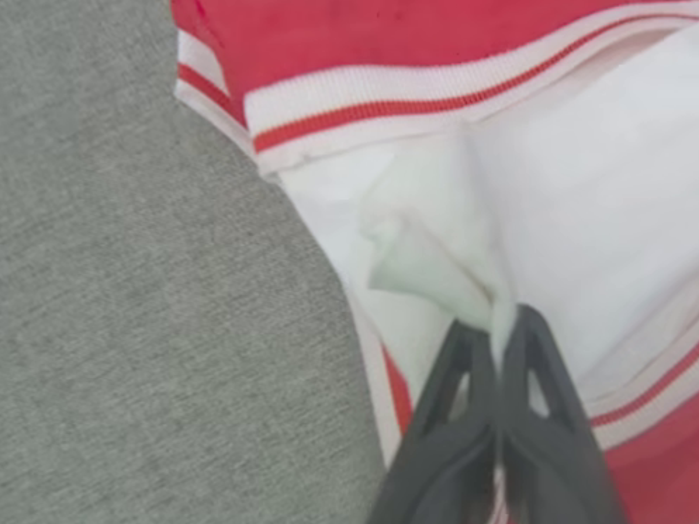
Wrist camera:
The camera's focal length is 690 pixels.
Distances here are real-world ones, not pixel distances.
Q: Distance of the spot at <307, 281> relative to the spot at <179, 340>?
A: 34 mm or so.
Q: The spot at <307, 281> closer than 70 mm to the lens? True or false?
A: False
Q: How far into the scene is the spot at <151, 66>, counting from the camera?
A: It's about 205 mm away.
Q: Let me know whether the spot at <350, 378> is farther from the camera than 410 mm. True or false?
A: False
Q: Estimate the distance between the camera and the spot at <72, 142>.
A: Estimated at 205 mm.
